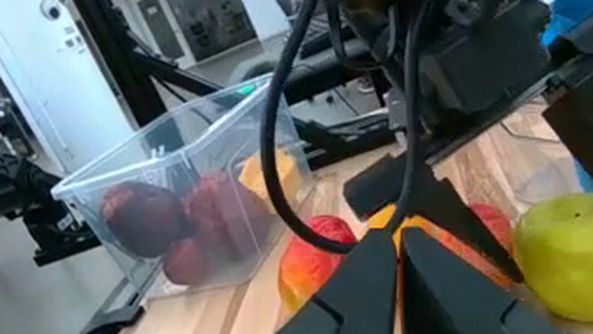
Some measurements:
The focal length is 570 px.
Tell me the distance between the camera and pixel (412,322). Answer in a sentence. Pixel (412,322) appears at a camera distance of 8.9 cm.
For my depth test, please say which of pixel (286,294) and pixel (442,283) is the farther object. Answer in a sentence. Between pixel (286,294) and pixel (442,283), the more distant from the lens is pixel (286,294).
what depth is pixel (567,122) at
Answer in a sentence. The distance between the camera and pixel (567,122) comes out to 31.1 cm.
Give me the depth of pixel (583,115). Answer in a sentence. The estimated depth of pixel (583,115) from the camera is 29.9 cm.
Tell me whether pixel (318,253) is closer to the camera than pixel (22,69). yes
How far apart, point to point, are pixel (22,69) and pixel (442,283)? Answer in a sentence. Pixel (22,69) and pixel (442,283) are 438.1 cm apart.
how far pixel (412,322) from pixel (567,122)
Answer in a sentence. Pixel (412,322) and pixel (567,122) are 26.4 cm apart.
